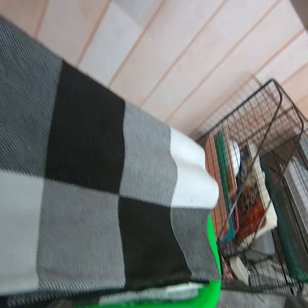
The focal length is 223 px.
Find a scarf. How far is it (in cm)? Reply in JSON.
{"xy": [19, 182], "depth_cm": 19.0}
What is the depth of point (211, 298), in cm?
28.8
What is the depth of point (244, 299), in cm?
47.3
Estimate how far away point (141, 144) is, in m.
0.286
